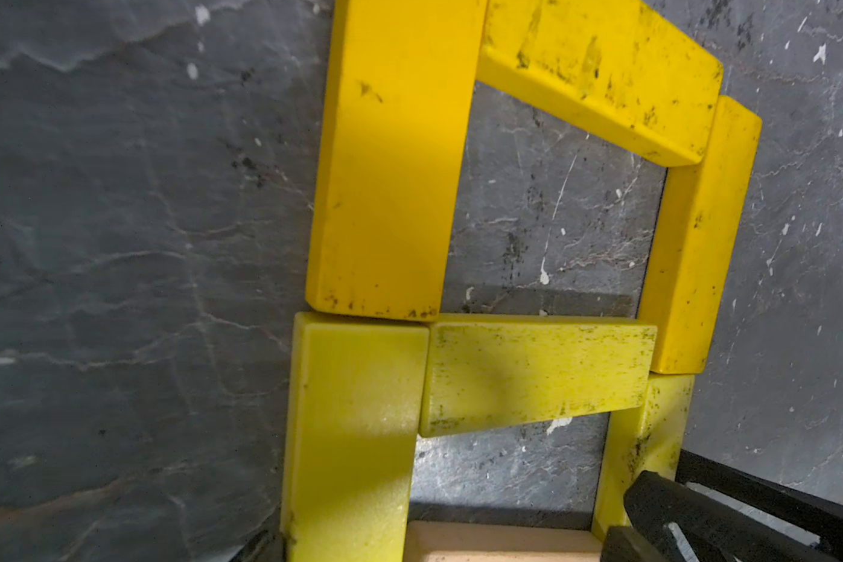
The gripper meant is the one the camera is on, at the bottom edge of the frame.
> Lateral shift needed to align the end effector with the yellow block at (357,362)?
20 millimeters to the left.
> Estimate the distance between the camera and the yellow block at (357,362).
a. 90 millimeters
b. 137 millimeters
a
> To point my fingers straight at the yellow block at (357,362), up or down in my image?
a. up
b. down
a
